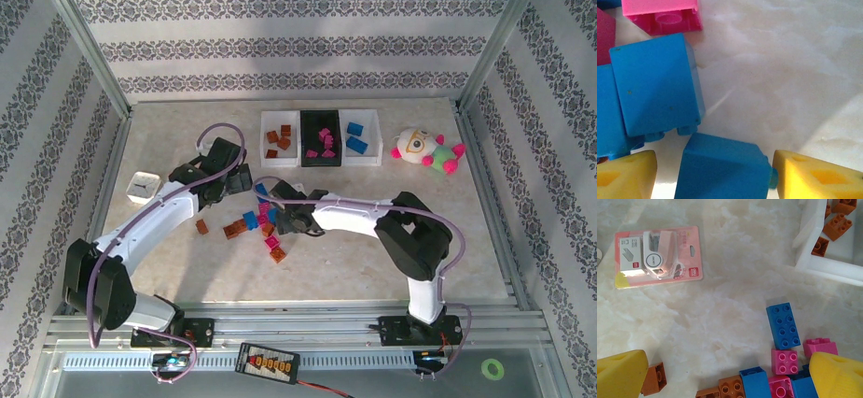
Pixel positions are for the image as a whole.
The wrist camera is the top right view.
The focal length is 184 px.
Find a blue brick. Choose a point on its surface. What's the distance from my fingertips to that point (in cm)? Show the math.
Where the fingertips would meet: pixel (715, 159), depth ≈ 9.3 cm
Blue brick: pixel (721, 165), depth ≈ 7.6 cm
Ahead = object depth − fingertip depth = 7.6 − 9.3 = -1.7 cm
Right of the fingertips ≈ 0.2 cm
Down from the fingertips ≈ -0.4 cm
Distance = √(ahead² + right² + down²) = √((-1.7)² + 0.2² + (-0.4)²) = 1.8 cm
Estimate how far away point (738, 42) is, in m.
0.106
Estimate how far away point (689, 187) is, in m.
0.077
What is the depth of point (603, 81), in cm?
7.7
